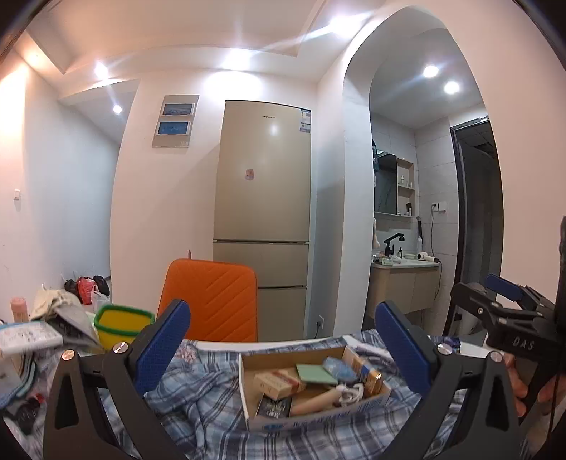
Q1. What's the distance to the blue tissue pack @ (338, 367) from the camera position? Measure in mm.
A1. 348 millimetres.

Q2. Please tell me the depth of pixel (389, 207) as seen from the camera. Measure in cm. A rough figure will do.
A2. 188 centimetres.

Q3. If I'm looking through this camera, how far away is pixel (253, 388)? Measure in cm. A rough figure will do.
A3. 32 centimetres.

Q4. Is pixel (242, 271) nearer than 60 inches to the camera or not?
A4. Yes.

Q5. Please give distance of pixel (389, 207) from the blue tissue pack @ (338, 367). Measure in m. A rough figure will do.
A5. 1.83 metres.

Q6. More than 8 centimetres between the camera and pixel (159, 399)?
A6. Yes.

